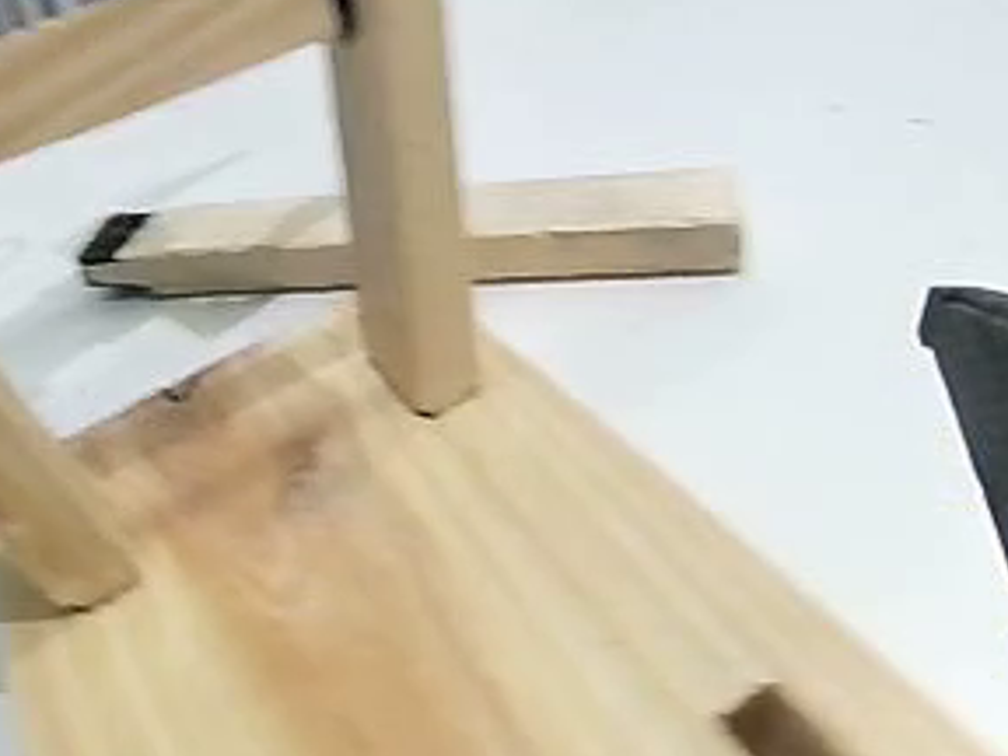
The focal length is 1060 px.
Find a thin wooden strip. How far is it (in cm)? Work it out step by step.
Pixel: (5, 96)
Endpoints: (67, 20), (105, 122)
Apparent size = √((105 - 67)² + (122 - 20)²) = 109 px
Actual size ≈ 2.3 cm
Depth = focal length · actual size / apparent size = 1060 · 2.3 / 109 = 22.4 cm
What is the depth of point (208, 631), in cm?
22.9
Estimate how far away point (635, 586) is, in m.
0.21
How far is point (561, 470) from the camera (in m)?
0.24
